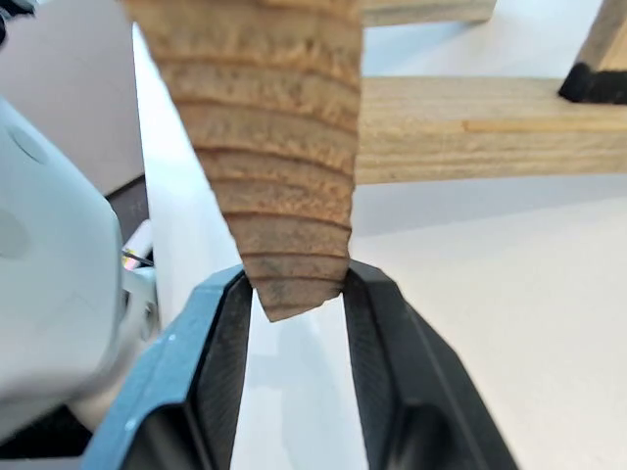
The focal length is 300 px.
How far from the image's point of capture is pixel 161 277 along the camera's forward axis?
0.742 feet

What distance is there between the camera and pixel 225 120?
5.5cm

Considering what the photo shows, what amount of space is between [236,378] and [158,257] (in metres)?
0.193

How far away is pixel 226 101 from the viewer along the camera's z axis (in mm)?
54

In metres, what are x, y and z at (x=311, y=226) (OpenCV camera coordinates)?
(0.001, -0.006, 0.071)

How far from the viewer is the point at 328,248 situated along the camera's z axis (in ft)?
0.251

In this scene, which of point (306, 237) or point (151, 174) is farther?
point (151, 174)

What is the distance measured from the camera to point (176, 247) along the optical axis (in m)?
0.235

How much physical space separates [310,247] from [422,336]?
33 millimetres

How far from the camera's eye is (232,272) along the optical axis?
8.6 cm

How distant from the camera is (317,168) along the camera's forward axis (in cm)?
6.3

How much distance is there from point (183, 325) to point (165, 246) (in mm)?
197

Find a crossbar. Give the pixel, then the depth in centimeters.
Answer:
(469, 128), 10.6 centimeters

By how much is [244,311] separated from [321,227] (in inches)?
1.37

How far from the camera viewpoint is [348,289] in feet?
0.284

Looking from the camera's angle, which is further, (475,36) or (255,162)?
(475,36)

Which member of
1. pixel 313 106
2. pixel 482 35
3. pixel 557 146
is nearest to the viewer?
pixel 313 106

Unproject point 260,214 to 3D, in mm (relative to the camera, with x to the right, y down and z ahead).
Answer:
(-11, -8, 67)
